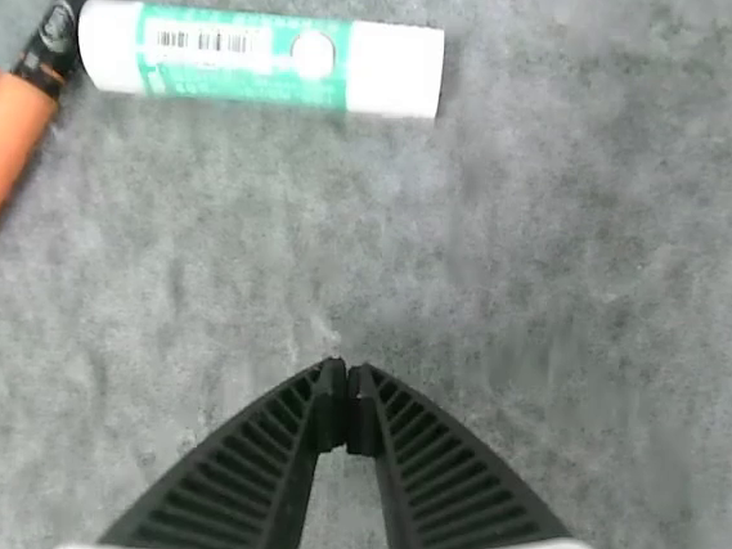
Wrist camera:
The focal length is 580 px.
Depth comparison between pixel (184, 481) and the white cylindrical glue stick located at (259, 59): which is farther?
the white cylindrical glue stick located at (259, 59)
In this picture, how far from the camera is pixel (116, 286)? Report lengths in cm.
~14.2cm
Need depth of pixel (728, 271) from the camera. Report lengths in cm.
~13.5cm
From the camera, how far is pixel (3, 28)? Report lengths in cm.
~15.0cm
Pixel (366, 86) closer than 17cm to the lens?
yes
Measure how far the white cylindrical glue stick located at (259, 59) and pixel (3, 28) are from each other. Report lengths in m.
~0.072m
